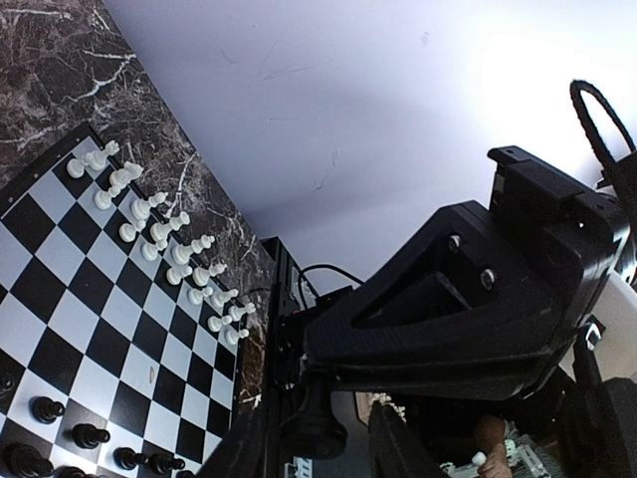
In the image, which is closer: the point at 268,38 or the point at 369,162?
the point at 268,38

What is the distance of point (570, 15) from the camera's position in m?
0.397

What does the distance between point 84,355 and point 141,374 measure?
0.051 metres

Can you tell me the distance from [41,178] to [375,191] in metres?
0.529

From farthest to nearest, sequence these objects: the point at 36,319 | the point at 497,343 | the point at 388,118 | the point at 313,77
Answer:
the point at 388,118, the point at 313,77, the point at 36,319, the point at 497,343

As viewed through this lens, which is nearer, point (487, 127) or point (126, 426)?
point (126, 426)

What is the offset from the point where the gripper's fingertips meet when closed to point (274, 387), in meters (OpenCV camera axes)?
(-0.049, 0.135, 0.317)

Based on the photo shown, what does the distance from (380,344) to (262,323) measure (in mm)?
386

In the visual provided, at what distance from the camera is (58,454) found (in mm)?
126

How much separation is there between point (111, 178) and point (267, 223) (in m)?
0.399

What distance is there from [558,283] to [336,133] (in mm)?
503

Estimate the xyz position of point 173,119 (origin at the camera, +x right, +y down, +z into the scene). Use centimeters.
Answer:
(-19.6, -17.3, 44.3)

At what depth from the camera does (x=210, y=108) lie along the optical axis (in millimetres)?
513

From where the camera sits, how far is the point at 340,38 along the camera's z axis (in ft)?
1.507

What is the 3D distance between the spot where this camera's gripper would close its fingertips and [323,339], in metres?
0.027

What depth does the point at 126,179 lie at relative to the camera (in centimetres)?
26.3

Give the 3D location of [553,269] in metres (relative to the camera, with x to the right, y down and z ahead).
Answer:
(0.075, 0.009, 0.086)

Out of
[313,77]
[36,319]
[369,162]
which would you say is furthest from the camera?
[369,162]

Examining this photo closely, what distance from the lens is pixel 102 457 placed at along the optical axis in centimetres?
15.1

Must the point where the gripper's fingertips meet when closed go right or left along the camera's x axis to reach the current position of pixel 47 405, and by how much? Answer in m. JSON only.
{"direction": "left", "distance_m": 0.143}

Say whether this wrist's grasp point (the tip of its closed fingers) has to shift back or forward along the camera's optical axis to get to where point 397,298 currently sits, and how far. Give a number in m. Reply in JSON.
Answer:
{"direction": "forward", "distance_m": 0.031}

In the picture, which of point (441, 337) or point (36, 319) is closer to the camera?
point (441, 337)

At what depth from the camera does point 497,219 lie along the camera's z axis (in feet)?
0.406

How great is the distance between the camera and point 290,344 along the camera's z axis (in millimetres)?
470

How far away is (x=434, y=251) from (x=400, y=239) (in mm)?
565

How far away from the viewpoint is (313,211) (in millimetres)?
634

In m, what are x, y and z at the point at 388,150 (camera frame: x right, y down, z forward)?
(0.136, -0.154, 0.568)
